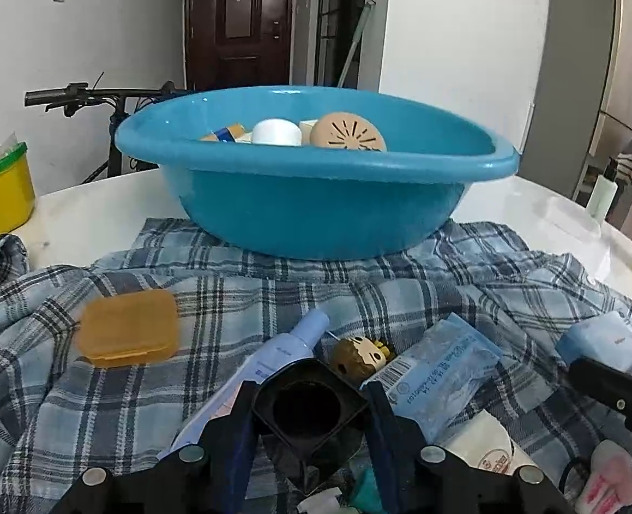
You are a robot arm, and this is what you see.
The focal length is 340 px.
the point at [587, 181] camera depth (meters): 1.308
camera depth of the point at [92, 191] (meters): 0.354
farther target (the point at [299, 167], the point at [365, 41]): point at [365, 41]
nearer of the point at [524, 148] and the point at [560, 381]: point at [560, 381]
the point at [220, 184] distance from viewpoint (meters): 0.185
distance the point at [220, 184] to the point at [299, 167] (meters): 0.064
